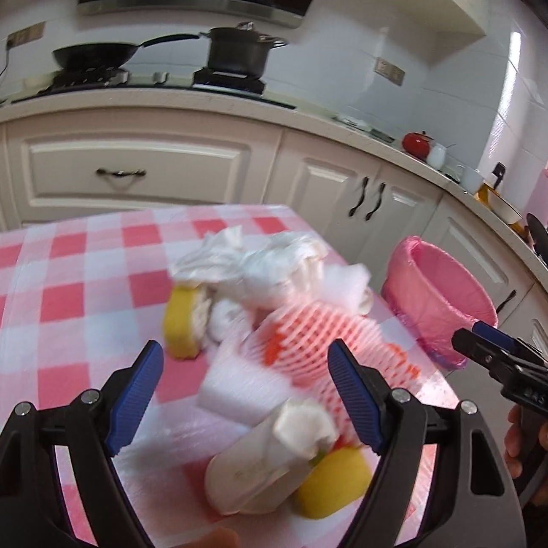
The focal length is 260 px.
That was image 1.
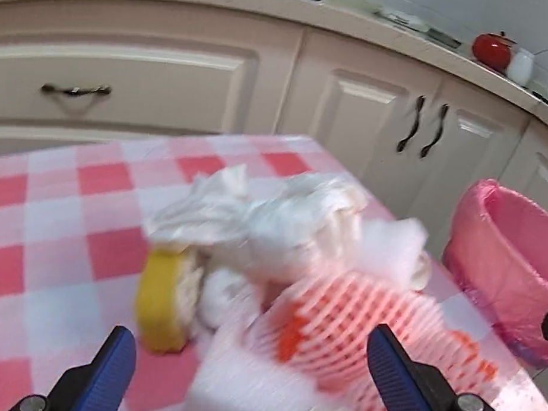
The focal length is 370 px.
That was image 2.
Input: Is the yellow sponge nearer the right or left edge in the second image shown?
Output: left
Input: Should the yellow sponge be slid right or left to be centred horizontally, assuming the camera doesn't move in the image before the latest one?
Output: right
